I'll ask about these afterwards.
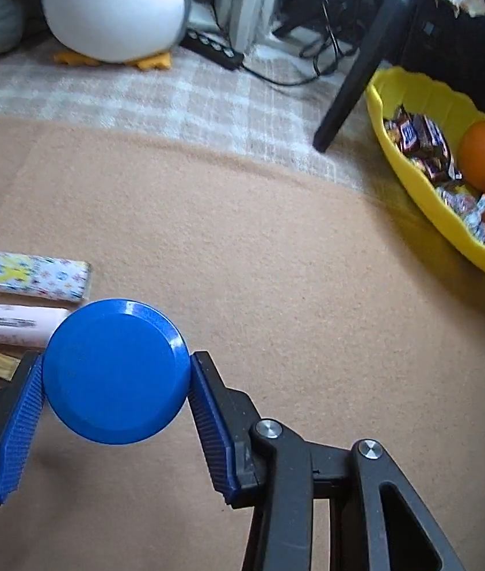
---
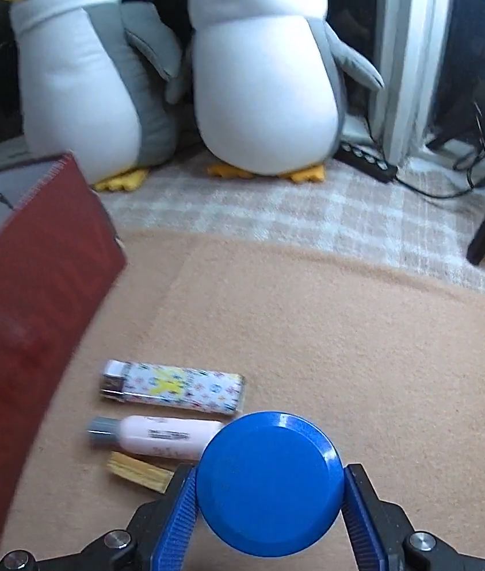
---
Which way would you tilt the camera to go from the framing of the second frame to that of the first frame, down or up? down
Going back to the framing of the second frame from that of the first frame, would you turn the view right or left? left
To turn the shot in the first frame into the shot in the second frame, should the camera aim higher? yes
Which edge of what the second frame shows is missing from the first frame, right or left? left
